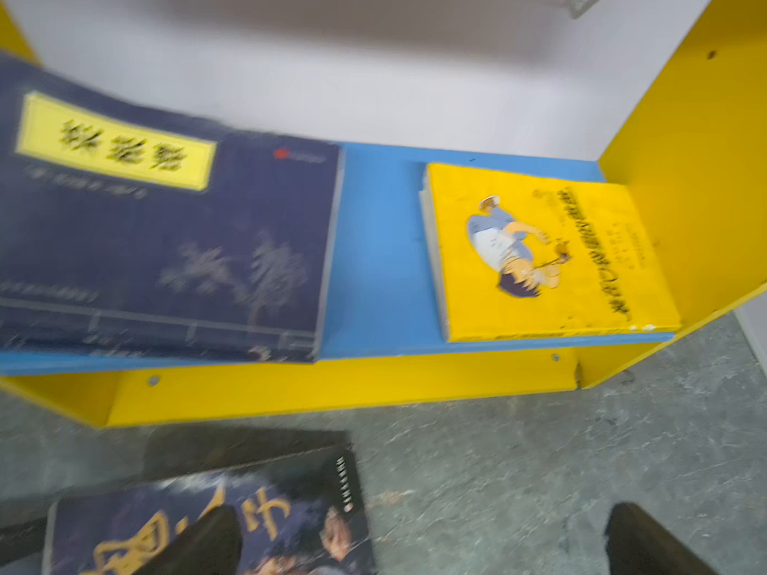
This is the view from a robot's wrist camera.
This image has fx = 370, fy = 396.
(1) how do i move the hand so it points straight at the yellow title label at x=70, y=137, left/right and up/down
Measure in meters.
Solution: Move the gripper 0.203 metres to the left and 0.079 metres up.
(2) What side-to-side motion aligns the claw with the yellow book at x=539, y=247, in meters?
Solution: It comes to 0.112 metres to the right.
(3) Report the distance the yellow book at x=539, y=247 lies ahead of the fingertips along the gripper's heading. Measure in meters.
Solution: That'd be 0.249 metres.
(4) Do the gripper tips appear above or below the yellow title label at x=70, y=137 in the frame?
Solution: In the frame, the gripper tips are below the yellow title label at x=70, y=137.
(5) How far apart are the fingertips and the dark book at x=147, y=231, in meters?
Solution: Estimated at 0.227 metres.
